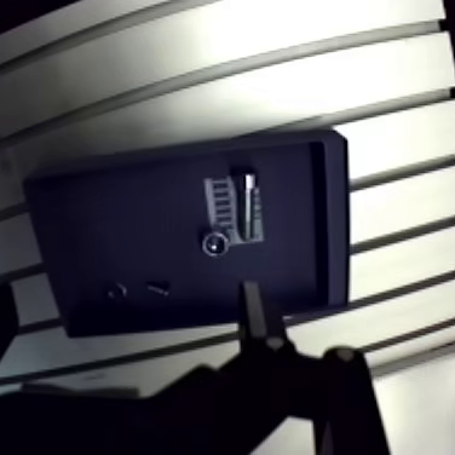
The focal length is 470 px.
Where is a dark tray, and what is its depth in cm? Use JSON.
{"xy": [125, 208], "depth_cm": 31.8}
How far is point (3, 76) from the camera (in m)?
0.282
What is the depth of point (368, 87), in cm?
28.8
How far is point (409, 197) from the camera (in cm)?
32.1
